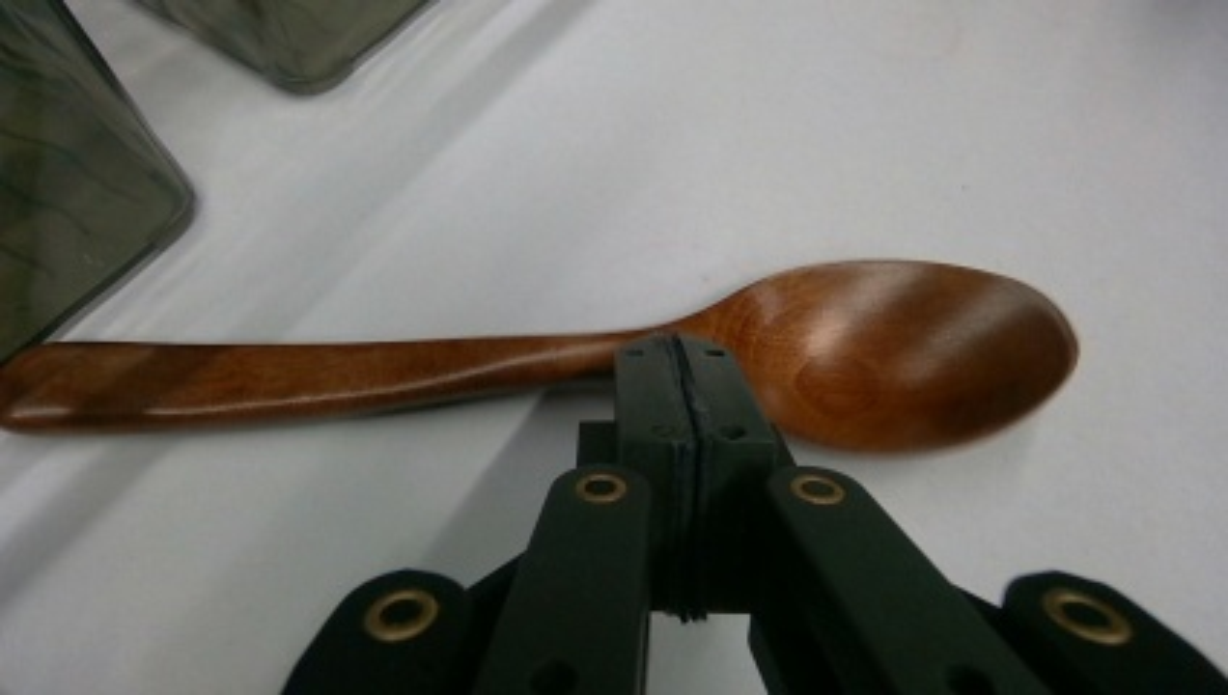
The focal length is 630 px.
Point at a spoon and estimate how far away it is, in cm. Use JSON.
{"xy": [902, 354], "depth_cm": 10.4}
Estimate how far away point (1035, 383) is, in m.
0.100
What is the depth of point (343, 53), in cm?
14.1
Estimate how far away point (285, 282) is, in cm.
12.6
